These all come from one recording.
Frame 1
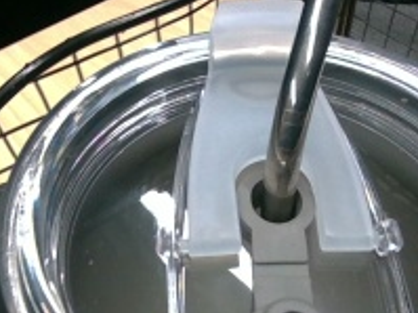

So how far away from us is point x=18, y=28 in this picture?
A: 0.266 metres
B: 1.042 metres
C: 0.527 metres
B
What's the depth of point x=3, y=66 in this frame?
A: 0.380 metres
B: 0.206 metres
A
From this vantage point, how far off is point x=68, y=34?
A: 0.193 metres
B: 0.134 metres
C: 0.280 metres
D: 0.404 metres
D
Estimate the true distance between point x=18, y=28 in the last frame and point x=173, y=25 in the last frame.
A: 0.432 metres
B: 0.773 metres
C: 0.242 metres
B
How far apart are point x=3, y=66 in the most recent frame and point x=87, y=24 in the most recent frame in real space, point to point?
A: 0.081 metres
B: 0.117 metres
A
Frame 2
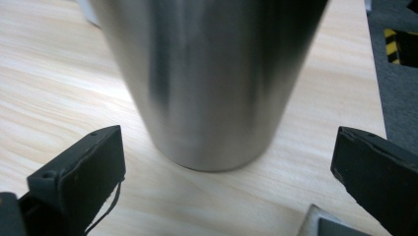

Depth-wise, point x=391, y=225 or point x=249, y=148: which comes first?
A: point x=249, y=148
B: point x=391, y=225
B
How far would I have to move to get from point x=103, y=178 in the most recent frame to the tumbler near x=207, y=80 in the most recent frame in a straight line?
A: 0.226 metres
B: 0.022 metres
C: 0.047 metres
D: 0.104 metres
C
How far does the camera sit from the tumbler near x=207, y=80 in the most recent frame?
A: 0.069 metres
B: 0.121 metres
A
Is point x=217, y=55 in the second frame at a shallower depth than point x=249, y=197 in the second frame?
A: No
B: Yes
B
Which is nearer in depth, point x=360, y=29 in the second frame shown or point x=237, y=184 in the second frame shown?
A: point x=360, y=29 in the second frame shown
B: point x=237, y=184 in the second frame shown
B
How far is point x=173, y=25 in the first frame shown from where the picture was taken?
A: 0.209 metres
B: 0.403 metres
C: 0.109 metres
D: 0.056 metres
B
